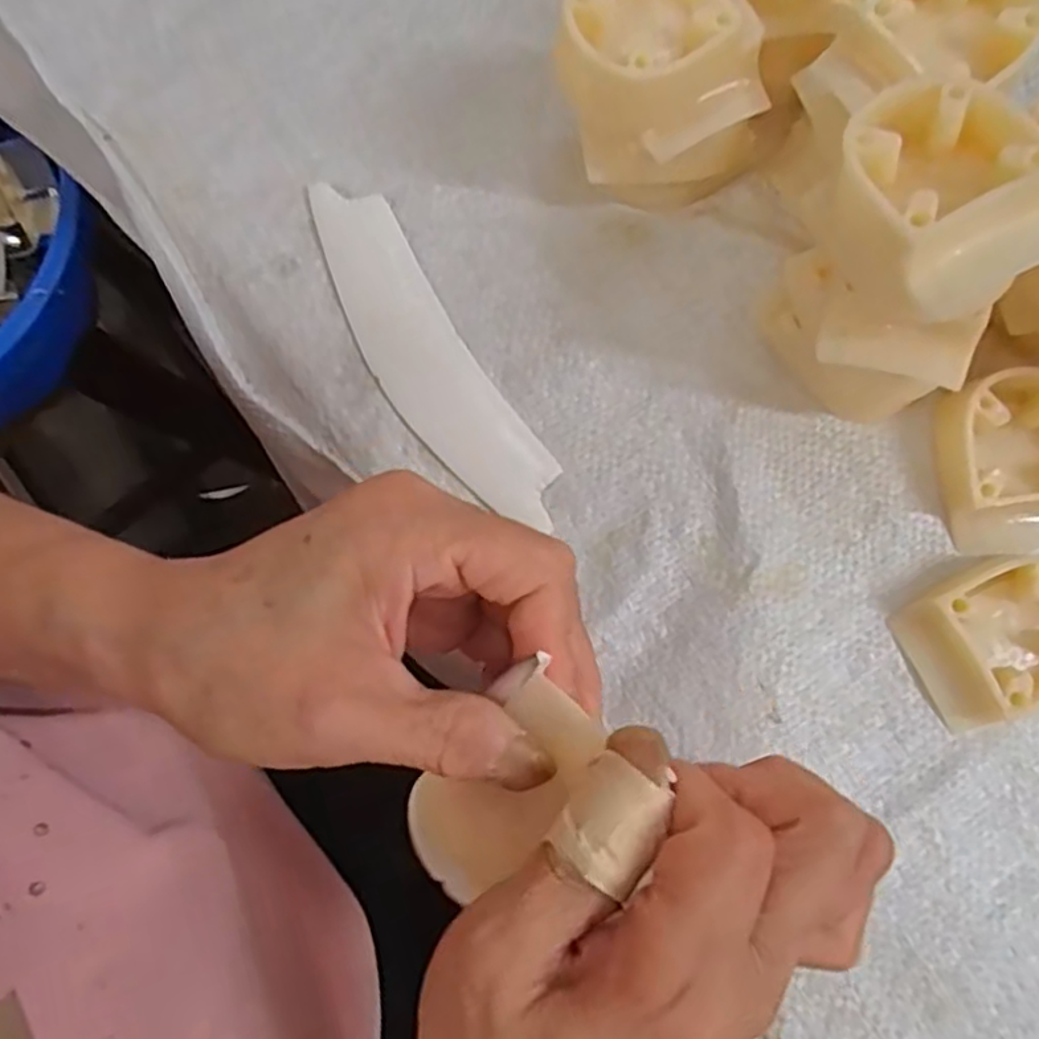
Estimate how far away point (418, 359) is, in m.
0.30
